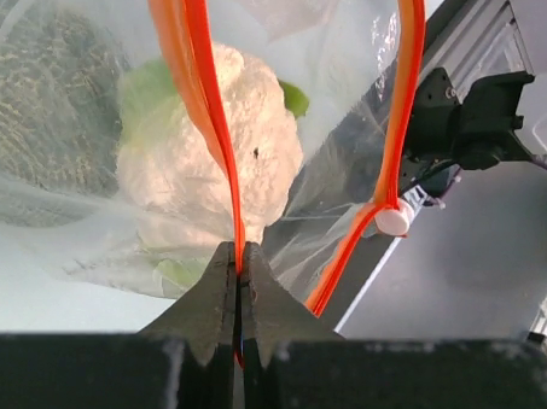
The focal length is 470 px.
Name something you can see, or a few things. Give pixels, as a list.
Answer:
- white slider (394, 220)

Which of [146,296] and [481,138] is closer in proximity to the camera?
[146,296]

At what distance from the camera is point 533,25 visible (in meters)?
0.727

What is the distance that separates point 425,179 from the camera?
0.579 meters

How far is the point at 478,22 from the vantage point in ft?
2.229

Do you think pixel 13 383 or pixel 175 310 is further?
pixel 175 310

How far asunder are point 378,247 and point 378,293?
55mm

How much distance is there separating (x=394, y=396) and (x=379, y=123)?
49.3 centimetres

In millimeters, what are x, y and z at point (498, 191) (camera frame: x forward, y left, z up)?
(715, -331, 20)

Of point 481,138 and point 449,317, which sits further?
point 449,317

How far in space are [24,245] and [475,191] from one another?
22.93 inches

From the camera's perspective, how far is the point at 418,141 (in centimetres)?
54.2

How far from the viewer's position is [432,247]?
2.048 ft

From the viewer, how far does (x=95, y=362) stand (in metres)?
0.033

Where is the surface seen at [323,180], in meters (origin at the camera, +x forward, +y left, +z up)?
(0.489, -0.050, 0.025)

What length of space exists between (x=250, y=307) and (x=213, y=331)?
0.014 m

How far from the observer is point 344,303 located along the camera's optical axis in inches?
20.70

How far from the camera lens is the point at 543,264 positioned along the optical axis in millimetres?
816
